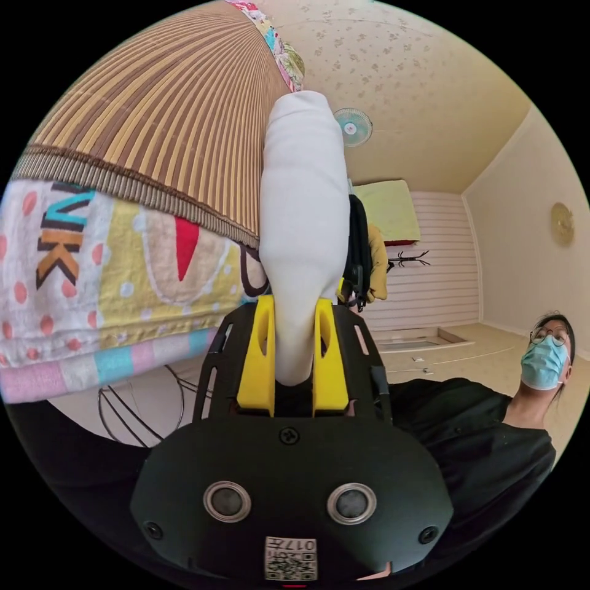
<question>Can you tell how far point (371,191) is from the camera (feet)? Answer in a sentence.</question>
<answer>The range from the camera to point (371,191) is 7.7 ft.</answer>
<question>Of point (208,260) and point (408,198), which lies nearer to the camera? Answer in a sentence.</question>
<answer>Between point (208,260) and point (408,198), the lens is nearest to point (208,260).</answer>
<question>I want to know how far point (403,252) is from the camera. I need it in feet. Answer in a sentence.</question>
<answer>From where the picture was taken, point (403,252) is about 8.6 ft away.</answer>
